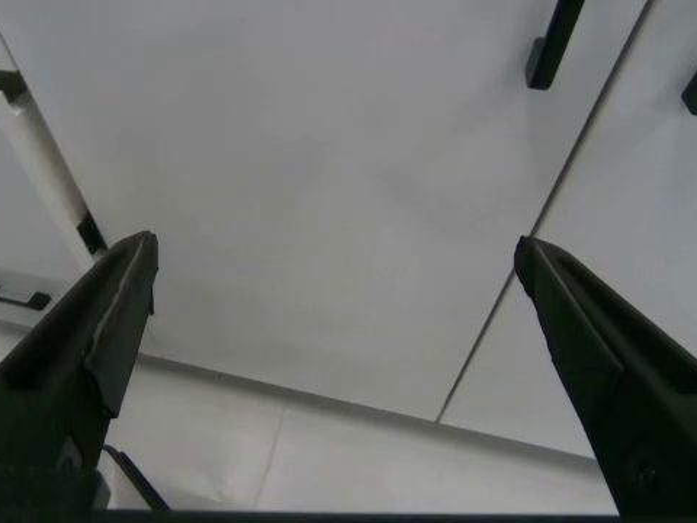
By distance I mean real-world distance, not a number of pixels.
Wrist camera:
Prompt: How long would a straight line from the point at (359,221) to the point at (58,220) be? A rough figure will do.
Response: 30 centimetres

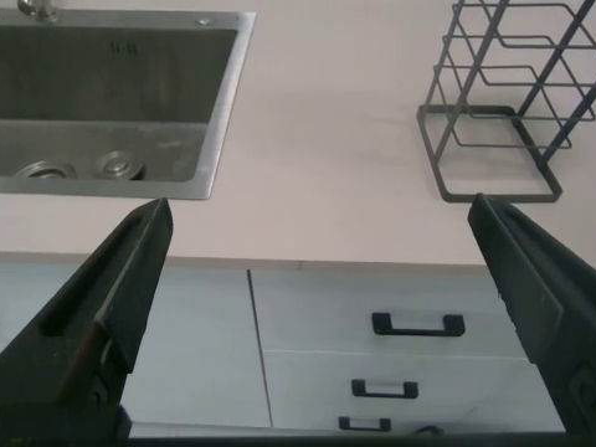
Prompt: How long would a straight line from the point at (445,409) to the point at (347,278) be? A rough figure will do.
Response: 52 centimetres

